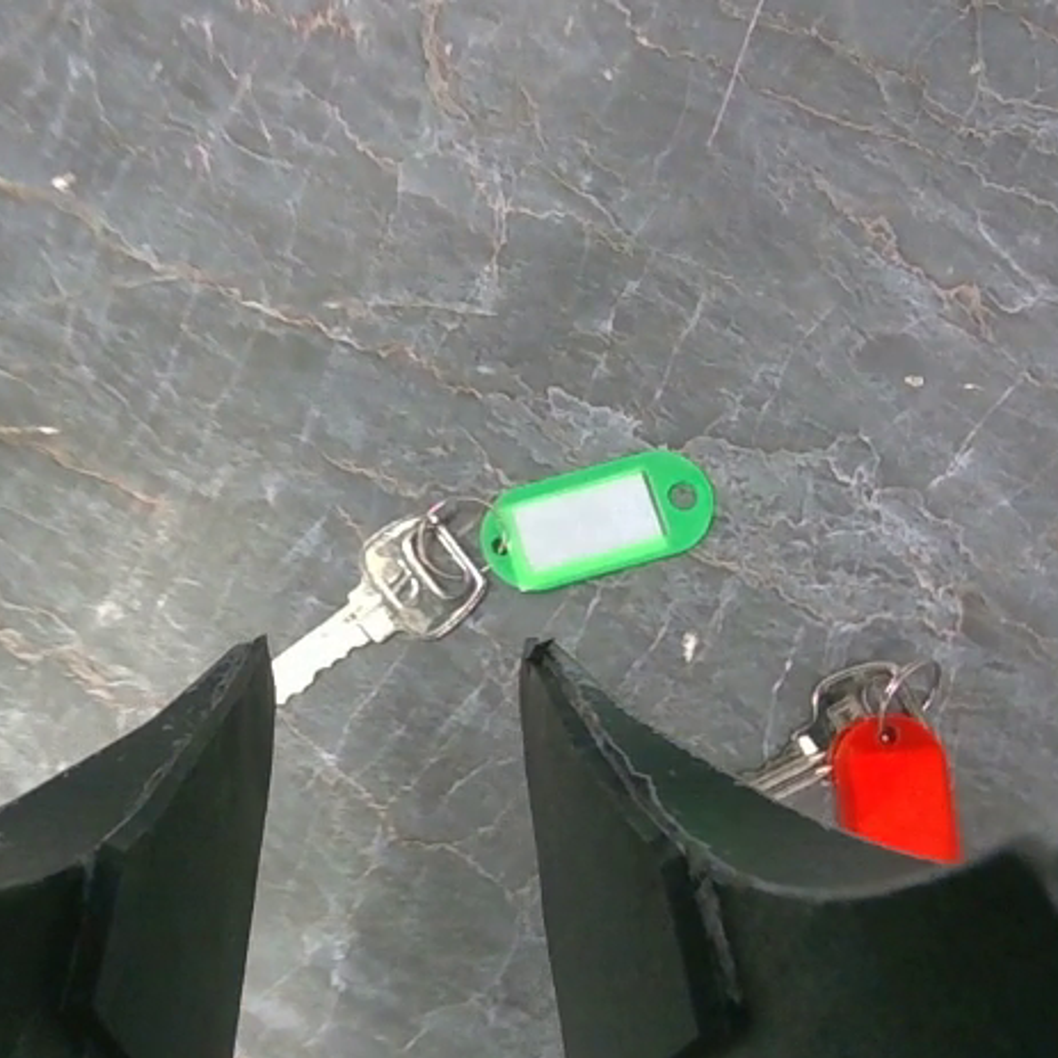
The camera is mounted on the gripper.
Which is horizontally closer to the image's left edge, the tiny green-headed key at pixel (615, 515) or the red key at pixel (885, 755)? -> the tiny green-headed key
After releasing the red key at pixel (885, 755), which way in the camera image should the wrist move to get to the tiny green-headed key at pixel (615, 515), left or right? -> left
